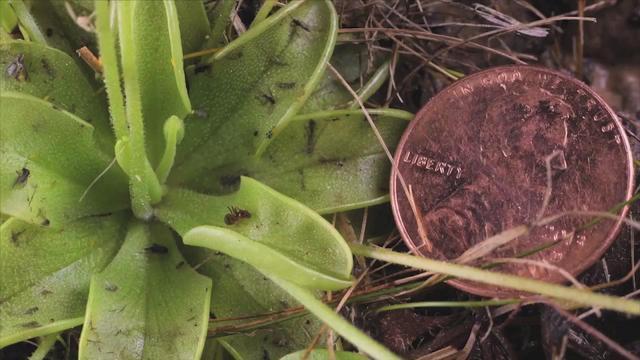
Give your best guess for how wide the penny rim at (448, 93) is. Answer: It measures about 0.7 inches.
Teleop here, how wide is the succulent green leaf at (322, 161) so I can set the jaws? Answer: Probably around 0.3 inches.
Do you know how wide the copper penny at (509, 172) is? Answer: It's about 0.8 inches across.
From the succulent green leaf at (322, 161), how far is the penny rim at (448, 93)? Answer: Just about 0.5 inches.
